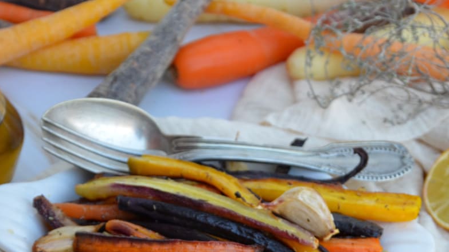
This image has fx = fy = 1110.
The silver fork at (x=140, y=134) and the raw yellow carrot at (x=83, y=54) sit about 18.2 cm from each other.
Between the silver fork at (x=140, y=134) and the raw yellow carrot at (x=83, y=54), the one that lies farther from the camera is the raw yellow carrot.
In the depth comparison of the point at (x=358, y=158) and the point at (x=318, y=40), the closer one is the point at (x=358, y=158).
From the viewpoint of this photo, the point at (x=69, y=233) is 59.8 cm away.
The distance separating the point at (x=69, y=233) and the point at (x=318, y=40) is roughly 32.3 cm.
